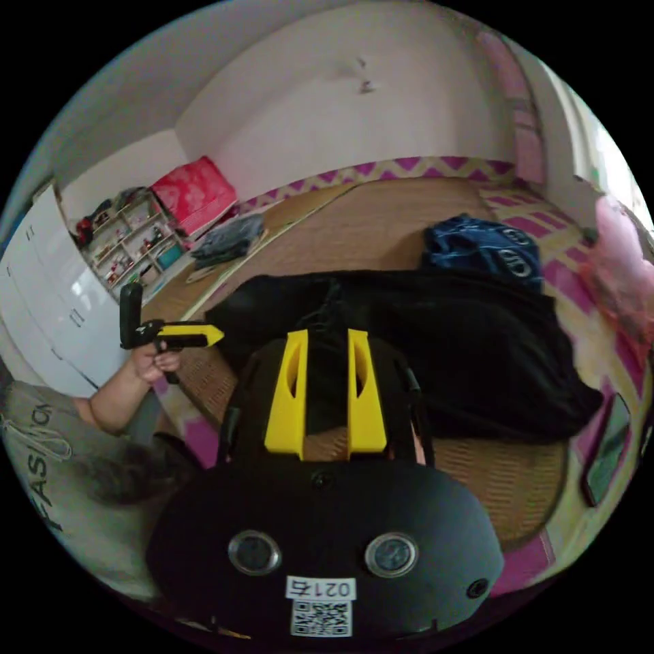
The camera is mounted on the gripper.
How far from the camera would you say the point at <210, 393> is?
around 38 centimetres

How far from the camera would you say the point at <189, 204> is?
around 202 centimetres

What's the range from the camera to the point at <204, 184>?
around 207 centimetres

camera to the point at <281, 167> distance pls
around 190 centimetres

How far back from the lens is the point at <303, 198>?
around 168 centimetres

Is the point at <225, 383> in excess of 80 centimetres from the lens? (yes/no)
no

